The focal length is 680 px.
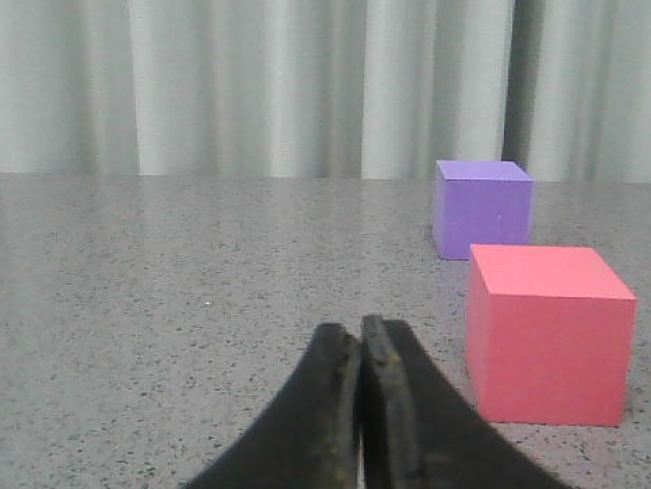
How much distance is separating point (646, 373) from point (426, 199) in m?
0.321

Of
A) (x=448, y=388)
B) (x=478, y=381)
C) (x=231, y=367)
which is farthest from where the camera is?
(x=231, y=367)

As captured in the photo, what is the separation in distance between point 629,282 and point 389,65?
33.0cm

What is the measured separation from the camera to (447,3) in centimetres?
66.9

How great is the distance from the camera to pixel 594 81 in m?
0.687

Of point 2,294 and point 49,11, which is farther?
point 49,11

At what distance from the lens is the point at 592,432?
29.1cm

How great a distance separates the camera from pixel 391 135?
2.280ft

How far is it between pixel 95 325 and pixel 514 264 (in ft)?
0.750

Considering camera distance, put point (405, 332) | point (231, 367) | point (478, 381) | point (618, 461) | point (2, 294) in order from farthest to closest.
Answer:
point (2, 294) → point (231, 367) → point (478, 381) → point (618, 461) → point (405, 332)

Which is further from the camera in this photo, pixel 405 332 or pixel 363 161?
pixel 363 161

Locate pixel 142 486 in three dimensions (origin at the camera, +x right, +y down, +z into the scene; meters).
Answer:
(-0.067, 0.089, 0.262)

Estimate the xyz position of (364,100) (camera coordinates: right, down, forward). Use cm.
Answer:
(4.0, -14.6, 68.8)

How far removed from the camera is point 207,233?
53.9 cm

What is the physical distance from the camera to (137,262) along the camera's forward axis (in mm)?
478

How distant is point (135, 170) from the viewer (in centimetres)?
73.3

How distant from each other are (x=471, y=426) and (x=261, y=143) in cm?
65.4

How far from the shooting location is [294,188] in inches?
26.35

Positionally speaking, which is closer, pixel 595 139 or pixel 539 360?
pixel 539 360

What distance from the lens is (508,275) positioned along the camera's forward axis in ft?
0.975

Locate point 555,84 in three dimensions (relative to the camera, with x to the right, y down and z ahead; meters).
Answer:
(0.229, -0.159, 0.669)

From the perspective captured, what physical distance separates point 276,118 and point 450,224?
281 mm

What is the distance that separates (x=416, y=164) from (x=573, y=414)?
0.455 m
